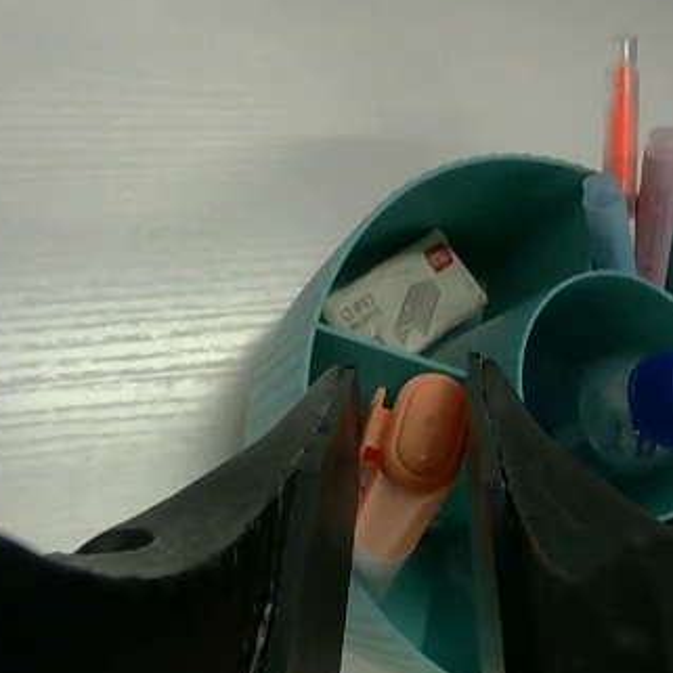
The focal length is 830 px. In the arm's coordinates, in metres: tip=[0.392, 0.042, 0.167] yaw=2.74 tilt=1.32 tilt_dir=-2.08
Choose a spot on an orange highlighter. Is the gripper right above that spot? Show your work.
Orange highlighter: at (411, 451)
Spot straight below the gripper: (413, 381)
Offset right in the image ≈ 0.000 m
Offset up in the image ≈ -0.012 m
Image right, in the arm's axes = (cos(yaw), sin(yaw)) = (cos(2.74), sin(2.74)) = (-0.920, 0.391)
Image up, in the arm's axes = (-sin(yaw), cos(yaw)) = (-0.391, -0.920)
Move = offset right · image right + offset up · image up = 0.000 · (-0.920, 0.391) + (-0.012) · (-0.391, -0.920) = (0.005, 0.011) m
Target = tip + move = (0.392, 0.042) + (0.005, 0.011) = (0.397, 0.053) m
Length of the move = √(0.005² + 0.011²) = 0.012 m
Lined up (within 0.02 m)? 0.012 < 0.02, so yes
